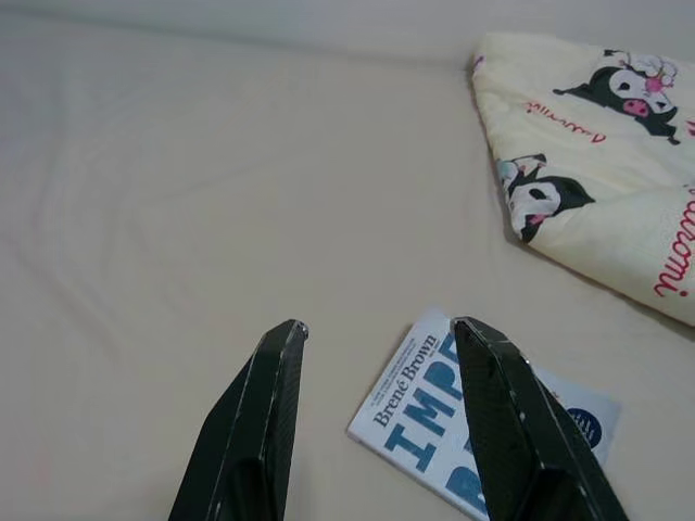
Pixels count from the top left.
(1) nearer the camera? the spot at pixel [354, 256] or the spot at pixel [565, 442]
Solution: The spot at pixel [565, 442] sits closer.
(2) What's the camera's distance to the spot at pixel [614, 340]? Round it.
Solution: Estimated at 50 cm.
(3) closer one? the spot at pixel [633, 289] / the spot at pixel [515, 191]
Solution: I'd say the spot at pixel [633, 289].
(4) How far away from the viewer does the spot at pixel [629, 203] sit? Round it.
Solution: Looks like 54 cm.
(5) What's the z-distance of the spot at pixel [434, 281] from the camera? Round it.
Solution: About 52 cm.
